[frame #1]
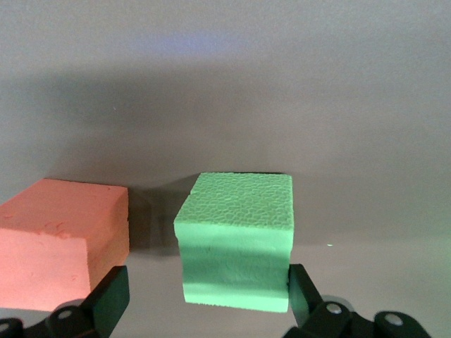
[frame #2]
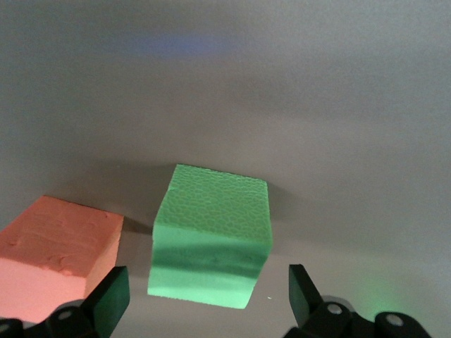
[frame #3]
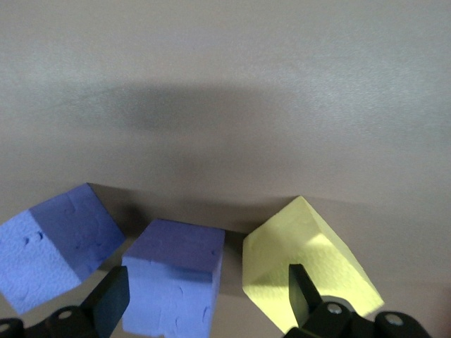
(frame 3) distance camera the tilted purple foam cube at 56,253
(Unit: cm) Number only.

17.3

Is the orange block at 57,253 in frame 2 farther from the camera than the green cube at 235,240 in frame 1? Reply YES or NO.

YES

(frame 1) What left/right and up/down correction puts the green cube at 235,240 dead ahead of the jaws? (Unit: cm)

right 1.5, then up 2.8

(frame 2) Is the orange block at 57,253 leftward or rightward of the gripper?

left

